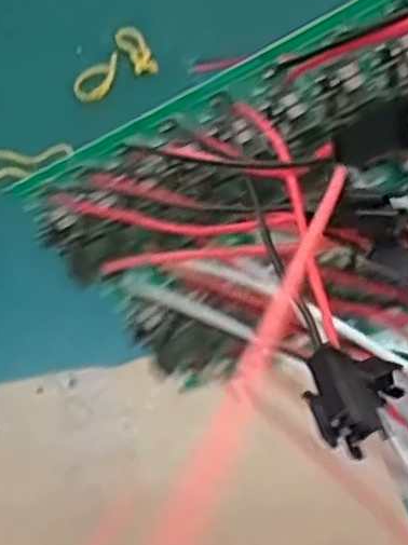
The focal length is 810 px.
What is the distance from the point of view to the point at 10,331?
1.149 ft

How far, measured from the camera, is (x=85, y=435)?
0.994ft

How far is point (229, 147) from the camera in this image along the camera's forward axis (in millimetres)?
202

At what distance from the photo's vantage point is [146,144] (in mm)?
208

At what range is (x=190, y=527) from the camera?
288 millimetres

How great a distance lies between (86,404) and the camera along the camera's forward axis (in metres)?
0.311

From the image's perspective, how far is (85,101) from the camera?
0.435 m

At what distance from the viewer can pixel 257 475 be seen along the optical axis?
0.985 ft

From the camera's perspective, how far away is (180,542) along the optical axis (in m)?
0.285
